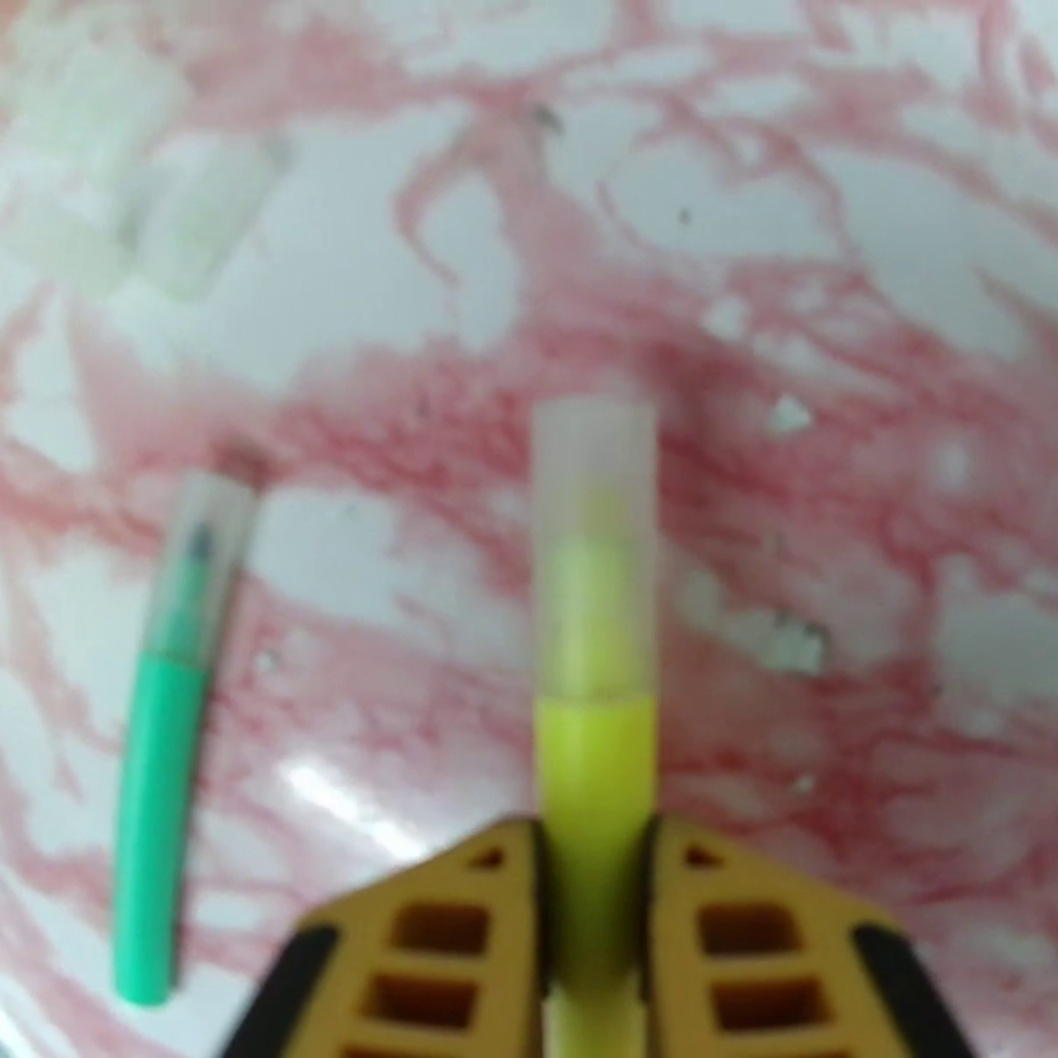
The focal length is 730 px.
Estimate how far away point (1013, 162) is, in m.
0.114
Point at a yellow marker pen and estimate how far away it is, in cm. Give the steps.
Pixel: (590, 442)
Edges: (536, 727), (654, 727)
Size in the image = 654 - 536 = 118 px
Actual size ≈ 1.4 cm
Distance from the camera = focal length * actual size / size in the image = 730 * 1.4 / 118 = 8.7 cm
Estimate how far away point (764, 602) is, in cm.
11.3
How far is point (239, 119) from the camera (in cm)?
13.9
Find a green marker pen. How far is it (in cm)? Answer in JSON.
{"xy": [209, 531], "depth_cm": 12.0}
